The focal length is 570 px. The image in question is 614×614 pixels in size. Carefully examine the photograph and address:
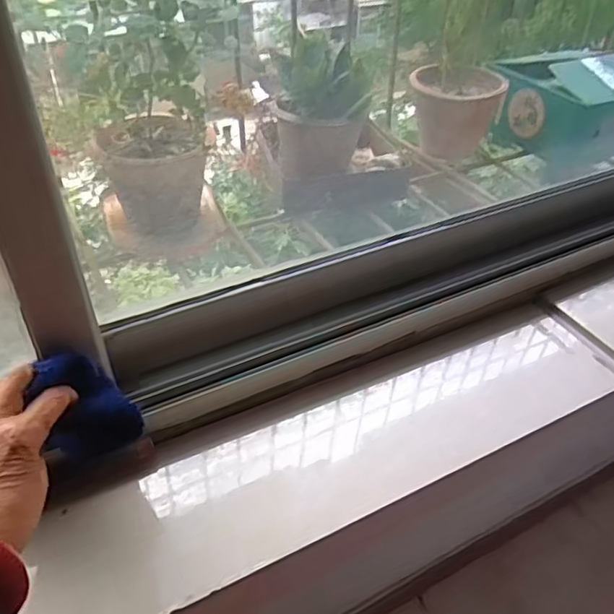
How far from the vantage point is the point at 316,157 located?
3.104 ft

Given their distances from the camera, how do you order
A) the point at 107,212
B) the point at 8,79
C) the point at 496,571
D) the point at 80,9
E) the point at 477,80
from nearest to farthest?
the point at 8,79, the point at 80,9, the point at 107,212, the point at 477,80, the point at 496,571

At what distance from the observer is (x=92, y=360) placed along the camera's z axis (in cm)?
42.5

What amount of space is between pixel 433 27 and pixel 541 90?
0.23 metres

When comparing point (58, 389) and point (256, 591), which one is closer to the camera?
point (58, 389)

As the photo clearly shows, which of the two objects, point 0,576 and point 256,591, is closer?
point 0,576

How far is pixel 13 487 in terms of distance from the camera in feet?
1.11

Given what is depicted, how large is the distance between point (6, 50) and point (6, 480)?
0.24 m

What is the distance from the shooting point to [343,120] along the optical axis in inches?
35.86

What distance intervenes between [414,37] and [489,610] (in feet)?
3.83

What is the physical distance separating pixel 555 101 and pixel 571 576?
98.5 centimetres

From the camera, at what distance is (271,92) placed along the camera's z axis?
3.143 ft

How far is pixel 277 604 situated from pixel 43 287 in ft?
3.14

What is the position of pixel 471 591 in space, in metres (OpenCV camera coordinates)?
(0.350, 0.606, 1.219)

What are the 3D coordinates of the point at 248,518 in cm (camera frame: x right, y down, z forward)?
(-4.9, 17.8, 48.1)

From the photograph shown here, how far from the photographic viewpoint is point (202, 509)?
0.48m

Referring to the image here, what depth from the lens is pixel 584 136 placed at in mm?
1086

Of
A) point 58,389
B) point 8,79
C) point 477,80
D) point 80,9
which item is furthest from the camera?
point 477,80

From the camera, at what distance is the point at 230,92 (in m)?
0.74

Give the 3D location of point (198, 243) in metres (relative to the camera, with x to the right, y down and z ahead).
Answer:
(-0.173, -0.102, 0.912)

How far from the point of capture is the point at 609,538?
1316 millimetres

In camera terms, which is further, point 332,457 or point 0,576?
point 332,457

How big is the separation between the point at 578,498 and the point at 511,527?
0.638 feet
